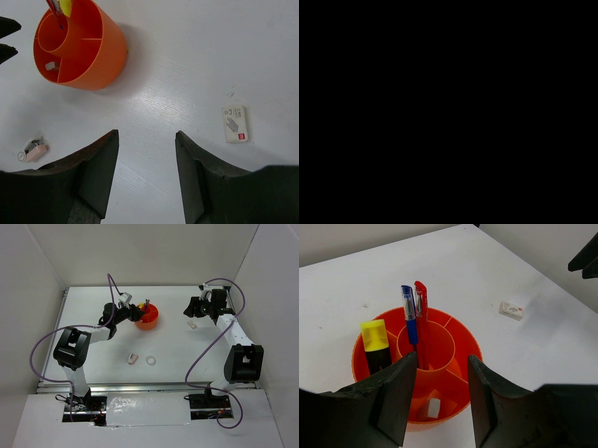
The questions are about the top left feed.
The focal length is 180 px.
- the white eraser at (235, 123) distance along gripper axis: 7.9 cm
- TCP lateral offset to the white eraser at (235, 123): 12.6 cm right
